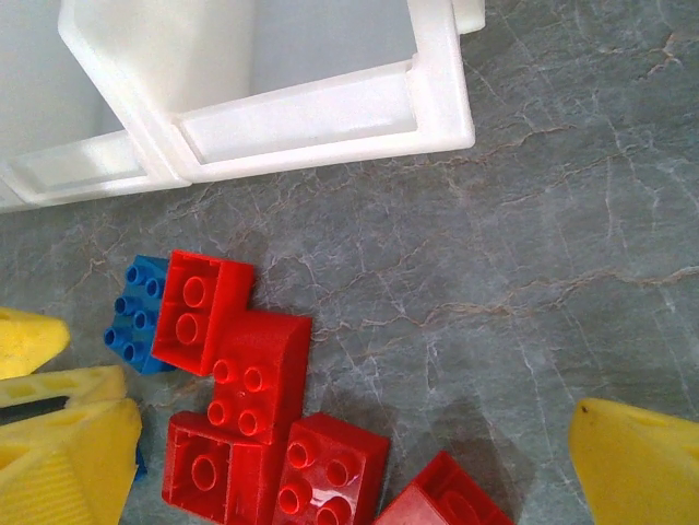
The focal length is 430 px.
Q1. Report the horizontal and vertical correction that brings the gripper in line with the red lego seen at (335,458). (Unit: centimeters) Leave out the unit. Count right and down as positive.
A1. -0.6, +4.8

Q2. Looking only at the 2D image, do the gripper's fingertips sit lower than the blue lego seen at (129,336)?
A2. yes

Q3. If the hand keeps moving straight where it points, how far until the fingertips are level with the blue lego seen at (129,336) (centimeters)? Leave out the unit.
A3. 9.5

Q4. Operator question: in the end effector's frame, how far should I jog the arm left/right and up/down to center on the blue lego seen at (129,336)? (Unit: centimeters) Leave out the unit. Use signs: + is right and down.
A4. -10.6, +4.7

